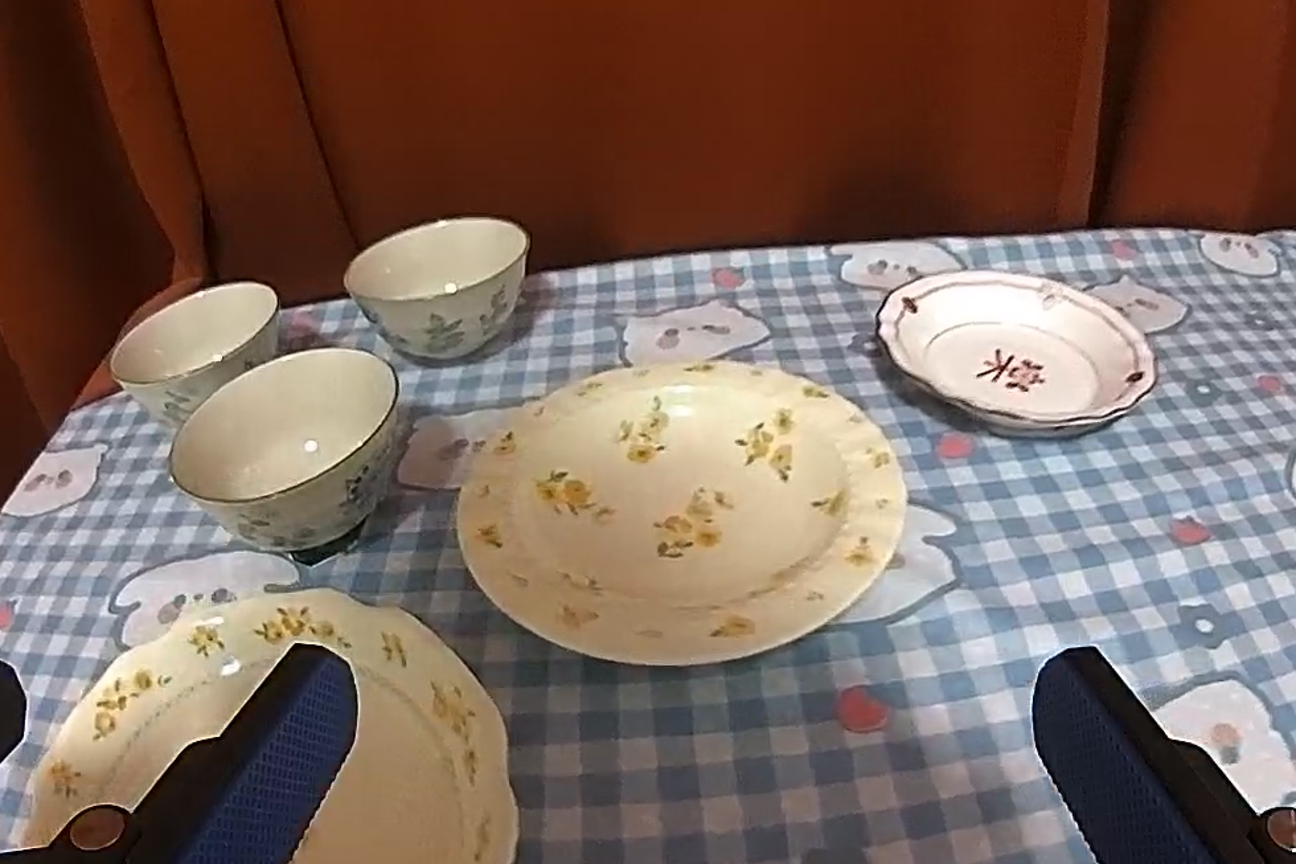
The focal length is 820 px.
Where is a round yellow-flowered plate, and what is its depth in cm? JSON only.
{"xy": [688, 515], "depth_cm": 38.9}
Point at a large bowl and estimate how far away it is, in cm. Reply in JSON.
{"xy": [291, 454], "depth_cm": 39.9}
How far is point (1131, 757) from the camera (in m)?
0.08
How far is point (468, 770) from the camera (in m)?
0.26
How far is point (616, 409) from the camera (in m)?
0.43
